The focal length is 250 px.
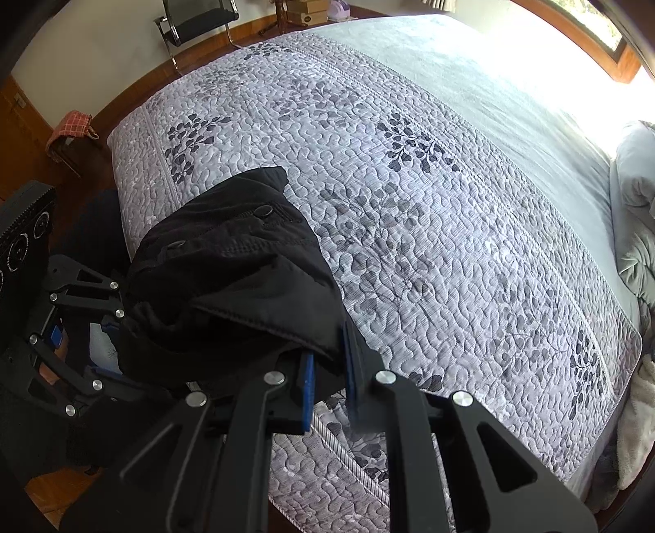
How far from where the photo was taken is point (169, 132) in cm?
41.5

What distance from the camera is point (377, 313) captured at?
0.31 m

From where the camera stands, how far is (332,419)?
0.28m

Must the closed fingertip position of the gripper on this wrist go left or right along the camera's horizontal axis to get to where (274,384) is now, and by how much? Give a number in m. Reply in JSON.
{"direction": "left", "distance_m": 0.018}

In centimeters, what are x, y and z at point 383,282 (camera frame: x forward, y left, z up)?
(32.2, -7.2, -1.8)

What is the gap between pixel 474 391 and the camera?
0.27m

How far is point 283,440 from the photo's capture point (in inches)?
10.54

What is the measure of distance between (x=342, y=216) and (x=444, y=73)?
0.62 metres

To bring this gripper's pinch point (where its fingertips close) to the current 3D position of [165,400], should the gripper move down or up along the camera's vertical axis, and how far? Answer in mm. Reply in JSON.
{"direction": "down", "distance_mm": 41}

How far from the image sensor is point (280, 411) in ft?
0.21

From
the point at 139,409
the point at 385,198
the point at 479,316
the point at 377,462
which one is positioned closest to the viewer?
the point at 139,409

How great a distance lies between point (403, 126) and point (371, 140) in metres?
0.08

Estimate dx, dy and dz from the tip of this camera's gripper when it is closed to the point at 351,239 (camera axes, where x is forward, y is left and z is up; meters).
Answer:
(0.212, -0.030, 0.076)

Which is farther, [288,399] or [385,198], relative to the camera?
[385,198]

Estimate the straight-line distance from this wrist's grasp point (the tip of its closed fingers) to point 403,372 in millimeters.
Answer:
200

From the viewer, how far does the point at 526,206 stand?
37.0 centimetres

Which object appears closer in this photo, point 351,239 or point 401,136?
point 351,239

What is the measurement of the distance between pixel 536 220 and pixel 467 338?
0.964ft

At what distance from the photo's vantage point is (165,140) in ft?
1.35

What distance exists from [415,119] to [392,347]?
1.452 ft

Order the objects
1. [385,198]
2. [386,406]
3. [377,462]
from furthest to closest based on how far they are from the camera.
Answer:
[385,198] → [377,462] → [386,406]

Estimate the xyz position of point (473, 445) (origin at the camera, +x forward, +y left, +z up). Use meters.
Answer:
(0.044, -0.037, -0.045)

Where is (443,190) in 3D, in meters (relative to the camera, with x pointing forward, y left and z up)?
(0.375, -0.192, 0.131)

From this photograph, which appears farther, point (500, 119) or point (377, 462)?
point (500, 119)

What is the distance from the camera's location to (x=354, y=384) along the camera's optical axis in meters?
0.07

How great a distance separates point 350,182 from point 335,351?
1.057 ft

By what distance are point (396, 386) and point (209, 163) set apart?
0.45 metres
